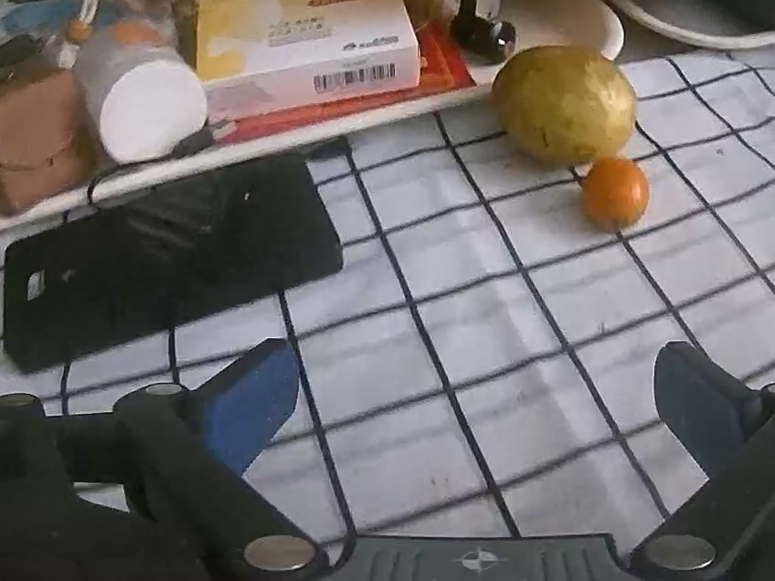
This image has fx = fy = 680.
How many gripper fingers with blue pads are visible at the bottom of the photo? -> Two
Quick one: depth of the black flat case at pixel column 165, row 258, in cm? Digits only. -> 25.5
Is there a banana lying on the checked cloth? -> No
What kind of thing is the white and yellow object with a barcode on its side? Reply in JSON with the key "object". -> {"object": "box"}
